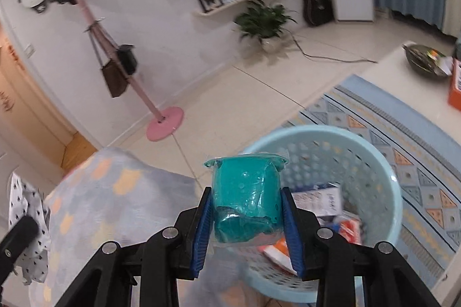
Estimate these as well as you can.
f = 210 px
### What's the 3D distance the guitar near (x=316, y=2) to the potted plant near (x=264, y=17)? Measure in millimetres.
827 mm

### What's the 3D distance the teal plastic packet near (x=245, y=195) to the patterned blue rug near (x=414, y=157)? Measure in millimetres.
611 mm

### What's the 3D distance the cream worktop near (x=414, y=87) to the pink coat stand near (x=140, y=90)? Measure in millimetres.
1646 mm

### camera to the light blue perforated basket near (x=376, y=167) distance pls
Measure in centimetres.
26.7 cm

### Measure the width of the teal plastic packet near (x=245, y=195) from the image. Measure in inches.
1.4 in

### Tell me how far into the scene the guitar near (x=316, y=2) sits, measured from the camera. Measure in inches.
70.1 in

